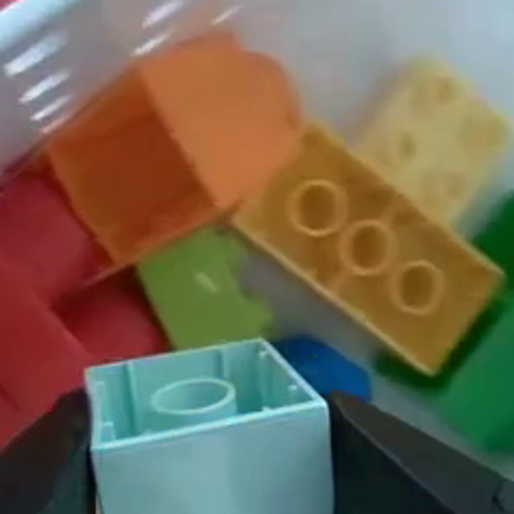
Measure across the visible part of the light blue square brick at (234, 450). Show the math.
Real size ~ 3.1 cm
Endpoints: (97, 476), (326, 433)
Size in pixels = sqrt((326 - 97)**2 + (476 - 433)**2) = 233 px
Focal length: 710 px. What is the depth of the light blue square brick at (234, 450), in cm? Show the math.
Distance = focal length * real size / size in pixels = 710 * 3.1 / 233 = 9.4 cm
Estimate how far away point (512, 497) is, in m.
0.07
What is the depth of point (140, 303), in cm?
16.6
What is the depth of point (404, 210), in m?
0.17
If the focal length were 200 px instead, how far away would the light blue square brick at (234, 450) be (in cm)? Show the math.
Distance = focal length * real size / size in pixels = 200 * 3.1 / 233 = 2.7 cm
